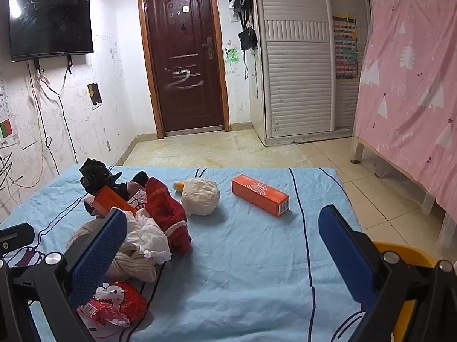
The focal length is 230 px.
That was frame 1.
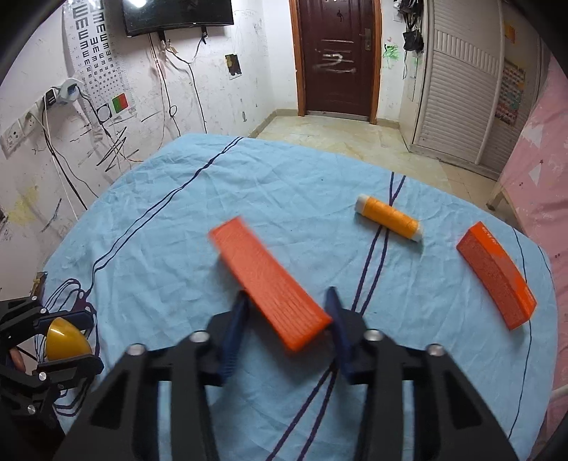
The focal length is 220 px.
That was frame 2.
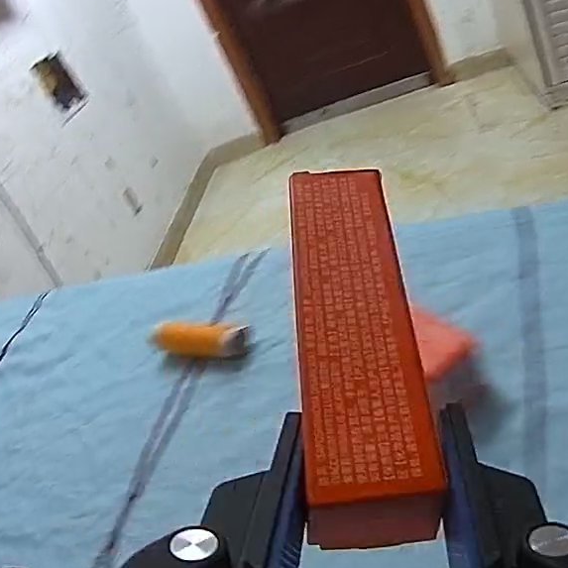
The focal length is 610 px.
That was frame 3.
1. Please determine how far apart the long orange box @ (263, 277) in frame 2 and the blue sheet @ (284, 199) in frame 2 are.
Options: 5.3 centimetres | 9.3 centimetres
9.3 centimetres
